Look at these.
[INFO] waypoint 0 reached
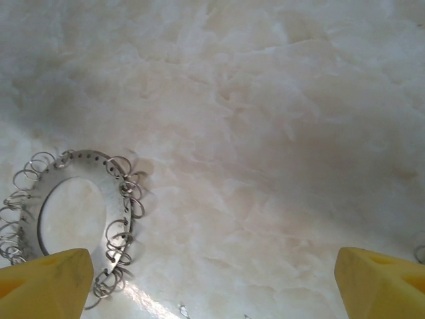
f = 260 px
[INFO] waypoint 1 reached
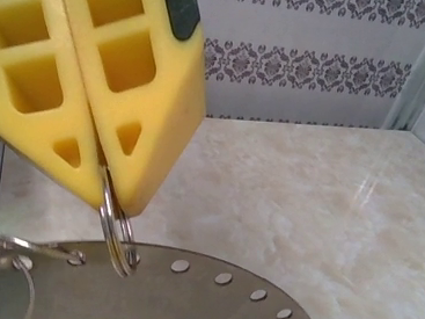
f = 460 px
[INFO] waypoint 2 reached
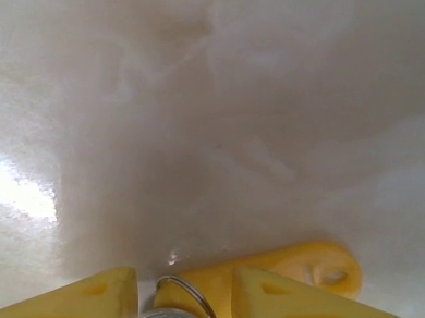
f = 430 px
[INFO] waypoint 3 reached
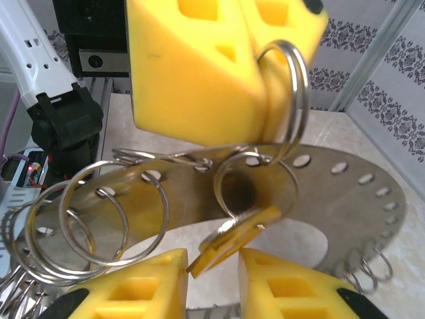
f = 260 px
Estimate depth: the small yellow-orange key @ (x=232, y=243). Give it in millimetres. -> about 90 millimetres
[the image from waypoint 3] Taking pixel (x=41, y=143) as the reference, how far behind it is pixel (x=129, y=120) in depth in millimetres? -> about 218 millimetres
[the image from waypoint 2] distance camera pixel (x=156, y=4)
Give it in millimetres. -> about 76 millimetres
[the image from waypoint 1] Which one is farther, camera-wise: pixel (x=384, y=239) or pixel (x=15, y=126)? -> pixel (x=384, y=239)
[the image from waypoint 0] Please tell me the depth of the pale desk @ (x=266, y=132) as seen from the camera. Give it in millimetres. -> about 219 millimetres
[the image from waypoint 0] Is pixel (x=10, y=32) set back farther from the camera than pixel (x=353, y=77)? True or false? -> true
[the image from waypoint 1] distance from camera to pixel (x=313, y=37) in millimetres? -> about 796 millimetres
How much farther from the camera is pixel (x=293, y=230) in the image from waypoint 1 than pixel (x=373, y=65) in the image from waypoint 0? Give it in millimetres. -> 345 millimetres
